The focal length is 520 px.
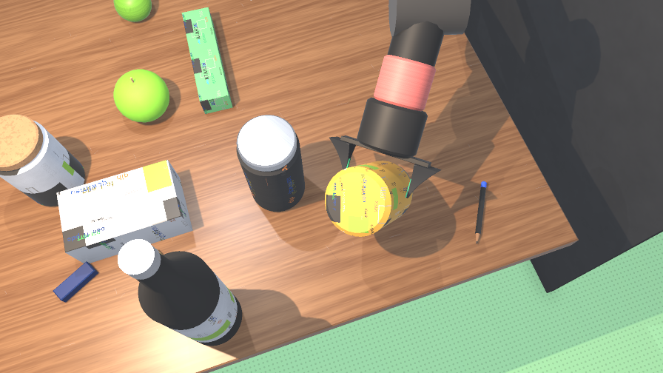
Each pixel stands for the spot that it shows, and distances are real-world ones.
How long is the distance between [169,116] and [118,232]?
0.734 ft

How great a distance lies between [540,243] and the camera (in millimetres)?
742

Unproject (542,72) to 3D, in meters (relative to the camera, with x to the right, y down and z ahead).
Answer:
(0.453, -0.244, 1.122)

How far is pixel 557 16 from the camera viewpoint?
1.014 meters

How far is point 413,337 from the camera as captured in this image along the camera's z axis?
4.498 feet

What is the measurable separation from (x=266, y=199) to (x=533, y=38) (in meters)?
0.735

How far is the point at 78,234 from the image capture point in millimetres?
686

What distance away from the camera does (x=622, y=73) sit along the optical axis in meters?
0.893

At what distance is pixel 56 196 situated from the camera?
2.429 feet

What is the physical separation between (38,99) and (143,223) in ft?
1.082

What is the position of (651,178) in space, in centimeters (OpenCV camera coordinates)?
(55.4, -1.3, 90.3)

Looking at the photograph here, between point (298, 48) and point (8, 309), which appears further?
point (298, 48)

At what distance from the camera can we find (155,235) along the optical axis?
28.50 inches

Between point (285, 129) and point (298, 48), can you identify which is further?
point (298, 48)

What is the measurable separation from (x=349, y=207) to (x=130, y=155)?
38.3cm

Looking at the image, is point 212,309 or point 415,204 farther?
point 415,204

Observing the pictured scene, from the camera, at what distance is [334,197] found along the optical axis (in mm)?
627

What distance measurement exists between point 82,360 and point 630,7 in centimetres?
96.6

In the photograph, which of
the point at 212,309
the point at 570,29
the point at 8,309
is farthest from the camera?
the point at 570,29

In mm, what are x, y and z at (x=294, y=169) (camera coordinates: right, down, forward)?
(-48, -21, 663)

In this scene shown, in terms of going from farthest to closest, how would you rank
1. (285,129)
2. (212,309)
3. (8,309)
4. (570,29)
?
(570,29) > (8,309) > (285,129) > (212,309)

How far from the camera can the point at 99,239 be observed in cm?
68.3

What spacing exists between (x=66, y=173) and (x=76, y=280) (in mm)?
150
